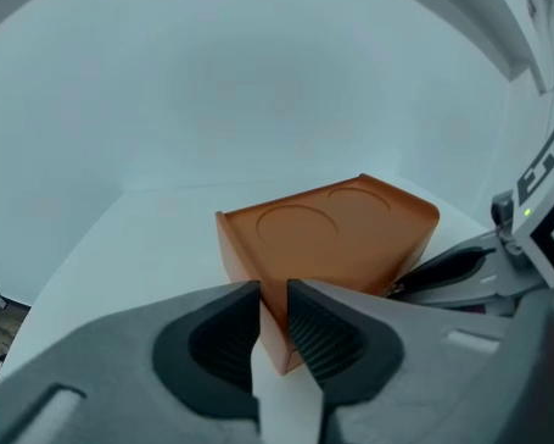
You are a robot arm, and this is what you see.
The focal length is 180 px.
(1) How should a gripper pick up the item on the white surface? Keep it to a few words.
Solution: Grip it gently by one edge.
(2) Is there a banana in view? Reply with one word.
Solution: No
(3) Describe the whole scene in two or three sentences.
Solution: An orange-brown, box-like object with two round outlines on its top sits on a plain white surface with pale walls around it. Grey gripper fingers with black ridged pads are in the foreground, and part of another gripper or robot arm reaches in from the right.
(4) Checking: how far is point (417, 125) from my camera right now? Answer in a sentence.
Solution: That's 43.3cm.
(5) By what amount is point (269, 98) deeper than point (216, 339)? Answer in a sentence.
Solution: That's about 25.7cm.
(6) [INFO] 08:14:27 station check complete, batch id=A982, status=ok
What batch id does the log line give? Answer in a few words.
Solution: A982
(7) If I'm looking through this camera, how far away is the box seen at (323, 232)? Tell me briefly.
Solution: Close to 17.4cm.
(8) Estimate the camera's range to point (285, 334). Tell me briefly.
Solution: Roughly 11.3cm.
